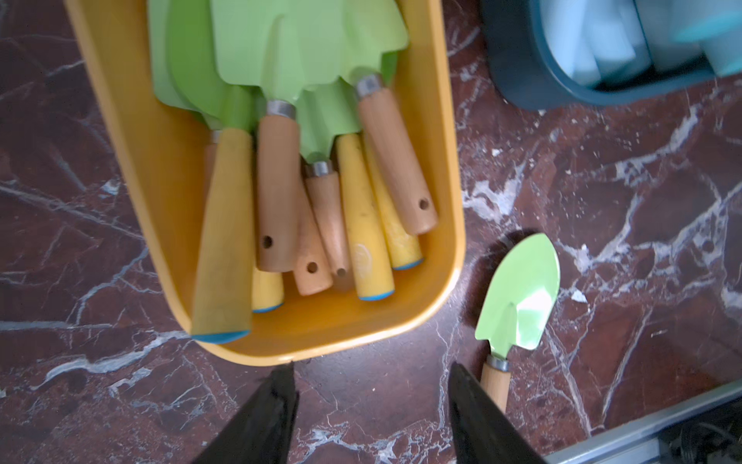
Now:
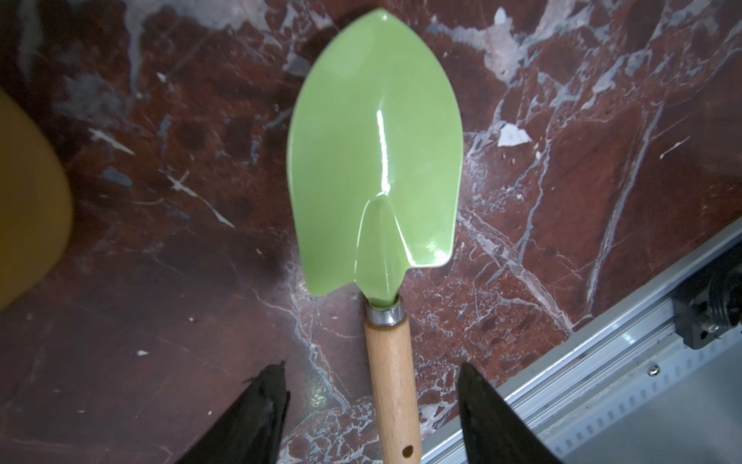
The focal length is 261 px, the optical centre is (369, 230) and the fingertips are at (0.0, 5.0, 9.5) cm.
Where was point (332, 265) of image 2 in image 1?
[487, 326]
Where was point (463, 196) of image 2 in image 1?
[549, 316]
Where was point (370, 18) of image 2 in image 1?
[539, 235]
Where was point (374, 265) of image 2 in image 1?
[504, 334]
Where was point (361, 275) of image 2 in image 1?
[493, 337]
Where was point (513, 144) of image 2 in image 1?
[578, 300]
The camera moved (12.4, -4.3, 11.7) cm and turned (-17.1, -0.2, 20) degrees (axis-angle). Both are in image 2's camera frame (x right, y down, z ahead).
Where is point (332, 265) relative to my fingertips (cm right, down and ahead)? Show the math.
In image 1: (487, 326)
Lens distortion: small
Without the rotation = (487, 326) rotated by (17.1, 0.2, -20) degrees = (495, 202)
Shift in x = 495 − 332 = 163 px
Pixels from centre = 495 − 369 = 126 px
Depth = (focal length × move right − pixels from centre × move ahead) / shift = (261 × 12.4 − 126 × 11.7) / 163 = (3236.4 − 1474.2) / 163 = 1762.2 / 163 = 10.8 cm
Right of the camera = (x − centre x) × depth / focal length = (332 − 369) × 10.8 / 261 = -1.5 cm
Down from the camera = (y − centre y) × depth / focal length = (265 − 230) × 10.8 / 261 = 1.4 cm
From the fingertips = (right, down, depth) − fingertips = (-1.5, 1.4, 10.8) − (0.0, 5.0, 9.5) = (-1.5, -3.6, 1.3) cm
If I closed now, would that point be between the fingertips? no
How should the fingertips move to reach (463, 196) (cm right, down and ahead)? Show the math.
In image 1: (549, 316)
Lens distortion: small
Without the rotation = (549, 316) rotated by (17.1, 0.2, -20) degrees = (552, 172)
Shift in x = 552 − 463 = 89 px
Pixels from centre = 552 − 369 = 183 px
Depth = (focal length × move right − pixels from centre × move ahead) / shift = (261 × 12.4 − 183 × 11.7) / 89 = (3236.4 − 2141.1) / 89 = 1095.3 / 89 = 12.3 cm
Right of the camera = (x − centre x) × depth / focal length = (463 − 369) × 12.3 / 261 = 4.4 cm
Down from the camera = (y − centre y) × depth / focal length = (196 − 230) × 12.3 / 261 = -1.6 cm
From the fingertips = (right, down, depth) − fingertips = (4.4, -1.6, 12.3) − (0.0, 5.0, 9.5) = (4.4, -6.6, 2.8) cm
If I closed now, would that point be between the fingertips? no
